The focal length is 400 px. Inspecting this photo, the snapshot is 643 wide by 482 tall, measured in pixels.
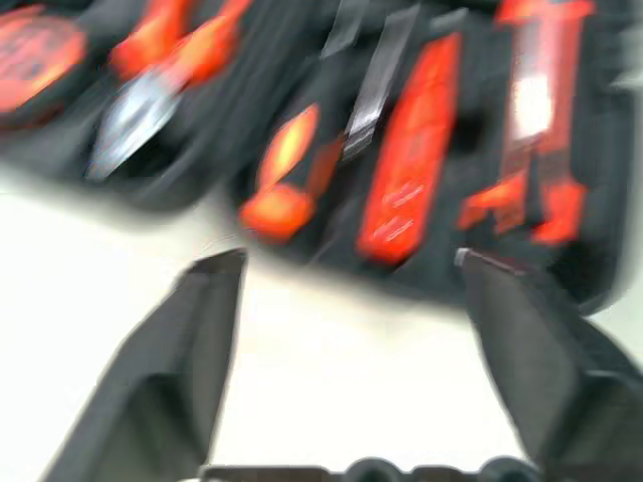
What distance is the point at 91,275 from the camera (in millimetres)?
155

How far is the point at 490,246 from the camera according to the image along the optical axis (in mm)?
138

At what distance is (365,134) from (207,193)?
0.218 feet

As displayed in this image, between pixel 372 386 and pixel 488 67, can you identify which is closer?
pixel 372 386

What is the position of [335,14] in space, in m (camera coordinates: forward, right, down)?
(0.186, 0.006, -0.107)

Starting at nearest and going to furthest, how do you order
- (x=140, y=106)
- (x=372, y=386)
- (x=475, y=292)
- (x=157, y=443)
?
1. (x=157, y=443)
2. (x=475, y=292)
3. (x=372, y=386)
4. (x=140, y=106)

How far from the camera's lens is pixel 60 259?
0.157 m

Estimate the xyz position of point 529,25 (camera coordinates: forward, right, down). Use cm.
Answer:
(17.4, 9.2, -9.6)

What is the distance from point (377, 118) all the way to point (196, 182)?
0.250 feet

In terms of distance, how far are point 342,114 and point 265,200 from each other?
0.051 m

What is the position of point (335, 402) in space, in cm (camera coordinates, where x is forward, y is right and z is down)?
(13.3, 0.5, 5.3)

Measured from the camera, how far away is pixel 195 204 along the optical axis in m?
0.147

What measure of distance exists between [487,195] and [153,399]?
0.412 feet

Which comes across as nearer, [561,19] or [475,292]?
[475,292]

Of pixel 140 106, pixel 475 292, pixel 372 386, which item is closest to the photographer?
pixel 475 292

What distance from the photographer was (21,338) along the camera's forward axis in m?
0.147

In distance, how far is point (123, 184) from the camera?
146mm

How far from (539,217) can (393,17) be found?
0.373ft

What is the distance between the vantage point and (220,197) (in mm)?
142

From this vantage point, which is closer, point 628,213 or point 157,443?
point 157,443

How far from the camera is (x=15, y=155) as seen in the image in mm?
153

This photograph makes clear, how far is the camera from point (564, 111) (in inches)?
6.05

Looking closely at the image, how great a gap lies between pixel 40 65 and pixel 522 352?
0.680ft
